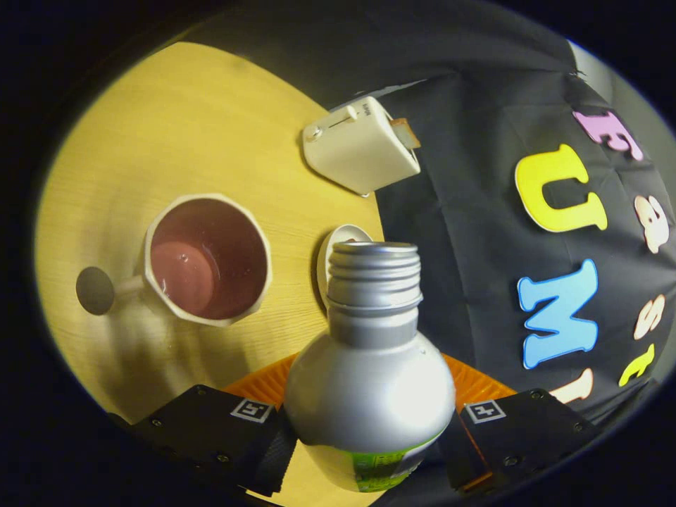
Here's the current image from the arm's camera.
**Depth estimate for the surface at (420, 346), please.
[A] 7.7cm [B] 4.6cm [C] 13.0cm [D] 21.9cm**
A

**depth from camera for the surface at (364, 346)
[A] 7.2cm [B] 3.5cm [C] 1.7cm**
A

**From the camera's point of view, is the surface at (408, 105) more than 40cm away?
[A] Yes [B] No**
A

